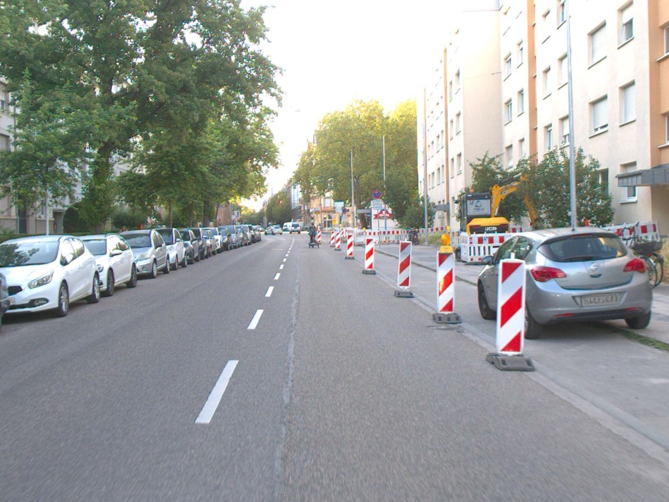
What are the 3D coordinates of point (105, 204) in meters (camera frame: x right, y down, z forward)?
(-11.01, -2.13, 38.03)

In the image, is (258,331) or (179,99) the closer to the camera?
(258,331)

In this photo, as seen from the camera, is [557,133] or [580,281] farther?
[557,133]

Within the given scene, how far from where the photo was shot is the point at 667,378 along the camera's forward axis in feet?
26.8

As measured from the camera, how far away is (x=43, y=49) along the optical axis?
3416cm

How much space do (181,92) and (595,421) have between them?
35.9m

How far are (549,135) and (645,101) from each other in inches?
562

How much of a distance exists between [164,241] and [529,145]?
2488cm

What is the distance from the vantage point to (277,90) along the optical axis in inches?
1660

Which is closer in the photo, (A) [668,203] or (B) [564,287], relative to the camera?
(B) [564,287]

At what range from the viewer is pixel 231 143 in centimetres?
7787

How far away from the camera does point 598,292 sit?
10.9m

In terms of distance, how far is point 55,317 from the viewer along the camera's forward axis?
1452 centimetres

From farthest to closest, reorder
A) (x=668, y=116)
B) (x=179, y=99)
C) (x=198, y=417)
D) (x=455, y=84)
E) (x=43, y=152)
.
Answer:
1. (x=455, y=84)
2. (x=179, y=99)
3. (x=43, y=152)
4. (x=668, y=116)
5. (x=198, y=417)

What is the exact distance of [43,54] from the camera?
112 ft

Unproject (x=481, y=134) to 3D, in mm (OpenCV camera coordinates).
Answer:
(9858, -7492, 53478)

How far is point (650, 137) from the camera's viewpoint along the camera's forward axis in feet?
88.5

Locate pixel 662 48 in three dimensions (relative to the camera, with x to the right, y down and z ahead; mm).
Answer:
(11020, -6486, 26786)

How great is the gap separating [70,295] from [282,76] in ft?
87.7

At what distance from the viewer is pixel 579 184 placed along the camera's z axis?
28.9 metres

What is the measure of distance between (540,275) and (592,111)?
2464cm

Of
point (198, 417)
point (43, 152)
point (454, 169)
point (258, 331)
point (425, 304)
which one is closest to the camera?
point (198, 417)

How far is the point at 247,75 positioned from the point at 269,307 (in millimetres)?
25398
